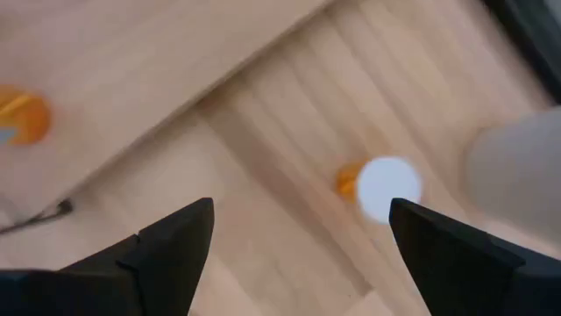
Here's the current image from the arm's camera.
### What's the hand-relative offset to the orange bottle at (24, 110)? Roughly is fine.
Left: 175 mm, then up: 21 mm, then forward: 86 mm

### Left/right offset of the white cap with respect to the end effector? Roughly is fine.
Right: 67 mm

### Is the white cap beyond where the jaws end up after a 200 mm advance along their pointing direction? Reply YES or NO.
NO

